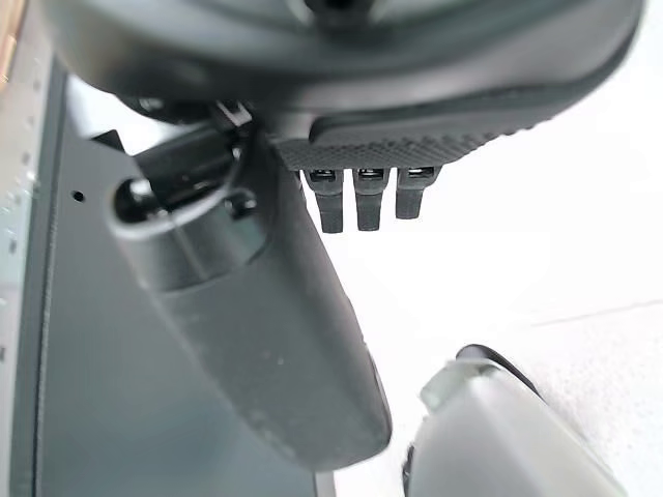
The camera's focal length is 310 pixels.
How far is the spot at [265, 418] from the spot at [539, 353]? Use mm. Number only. 517
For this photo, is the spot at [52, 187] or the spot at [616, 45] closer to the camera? spot at [616, 45]
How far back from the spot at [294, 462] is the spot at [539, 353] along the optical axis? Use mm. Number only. 370
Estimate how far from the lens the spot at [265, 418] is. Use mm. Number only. 79
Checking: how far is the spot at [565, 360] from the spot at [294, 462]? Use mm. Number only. 509
